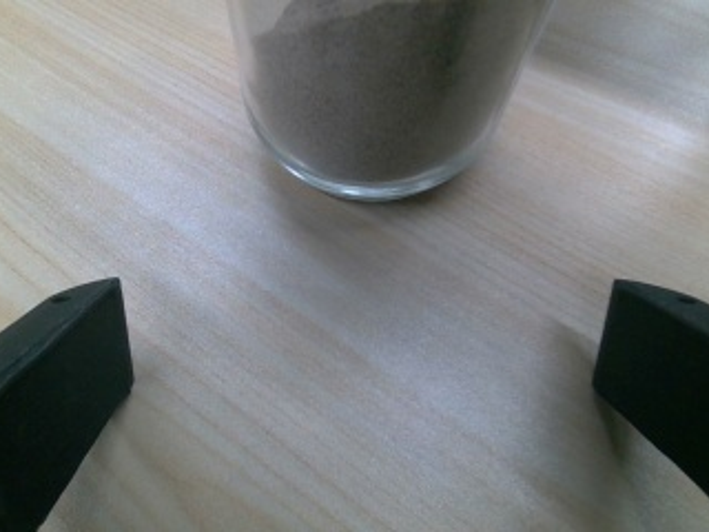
### Guess how far the spot at 122,25 is from the lens. Report lengths in cm. Return JSON.
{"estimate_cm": 10.2}

### Which one is closer up, the spot at 422,233 or the jar @ 386,94? Return JSON.
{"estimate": "jar @ 386,94"}

